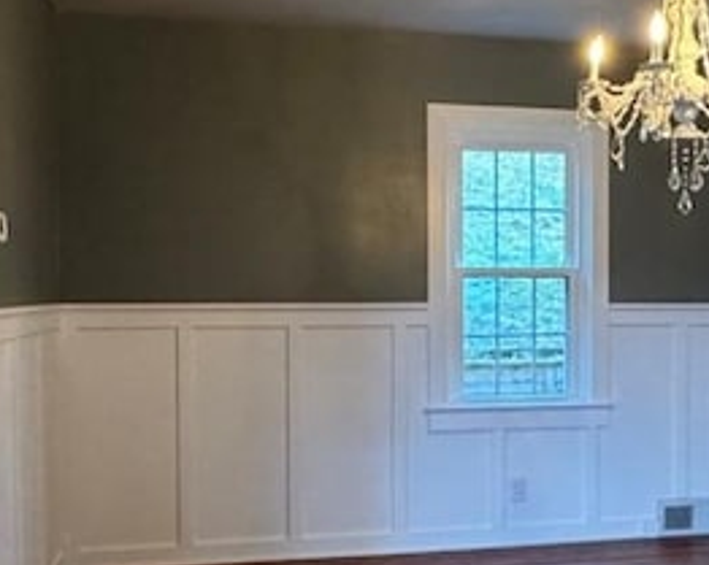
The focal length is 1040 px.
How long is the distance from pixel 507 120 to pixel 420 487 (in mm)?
1858

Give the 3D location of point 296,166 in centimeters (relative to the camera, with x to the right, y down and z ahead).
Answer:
(-25, -55, 511)

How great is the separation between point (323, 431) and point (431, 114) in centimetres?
161

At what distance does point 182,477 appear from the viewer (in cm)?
503

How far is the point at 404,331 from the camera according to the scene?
5102 mm

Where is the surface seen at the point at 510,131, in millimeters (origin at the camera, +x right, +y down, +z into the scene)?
(775, -746, 5143)

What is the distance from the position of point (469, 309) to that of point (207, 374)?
1284 mm

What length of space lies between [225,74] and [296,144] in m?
0.45

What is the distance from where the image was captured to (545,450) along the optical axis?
5136 millimetres

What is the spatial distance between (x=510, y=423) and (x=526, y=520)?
502 millimetres

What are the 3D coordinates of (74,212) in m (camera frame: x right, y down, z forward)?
(-1.23, -0.31, 5.05)

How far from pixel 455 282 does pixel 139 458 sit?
169cm

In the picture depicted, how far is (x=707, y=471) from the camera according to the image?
205 inches

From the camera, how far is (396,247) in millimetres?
5111

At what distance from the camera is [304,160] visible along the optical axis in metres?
5.11

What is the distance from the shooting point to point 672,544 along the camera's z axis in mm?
4981

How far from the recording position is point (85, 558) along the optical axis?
4970mm

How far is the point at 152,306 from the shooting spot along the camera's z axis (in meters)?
5.06
